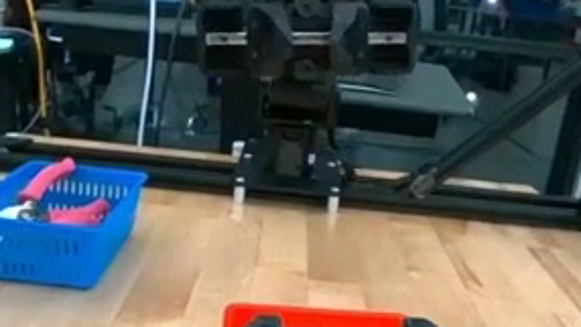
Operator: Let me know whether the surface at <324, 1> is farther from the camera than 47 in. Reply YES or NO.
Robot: NO
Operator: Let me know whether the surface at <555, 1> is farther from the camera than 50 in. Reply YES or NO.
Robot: YES
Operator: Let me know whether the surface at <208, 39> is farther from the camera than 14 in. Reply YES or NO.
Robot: YES
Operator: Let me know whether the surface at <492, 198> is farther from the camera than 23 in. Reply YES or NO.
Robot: YES
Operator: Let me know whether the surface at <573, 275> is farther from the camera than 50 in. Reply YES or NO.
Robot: NO
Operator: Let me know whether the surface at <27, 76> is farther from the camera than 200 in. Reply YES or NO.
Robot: NO
